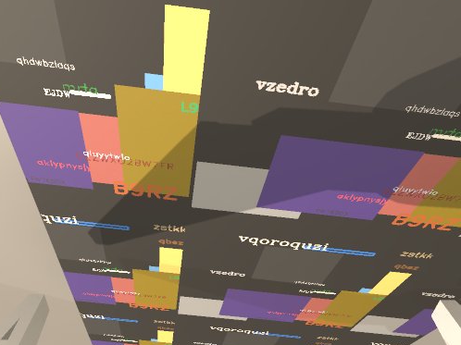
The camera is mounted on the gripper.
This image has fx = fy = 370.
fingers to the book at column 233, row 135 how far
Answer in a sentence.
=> The fingertips are 4.3 cm from the book at column 233, row 135.
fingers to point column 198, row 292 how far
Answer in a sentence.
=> The fingertips are 3.1 cm from point column 198, row 292.
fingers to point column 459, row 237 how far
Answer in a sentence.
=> The fingertips are 5.3 cm from point column 459, row 237.
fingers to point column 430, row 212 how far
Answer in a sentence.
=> The fingertips are 4.7 cm from point column 430, row 212.
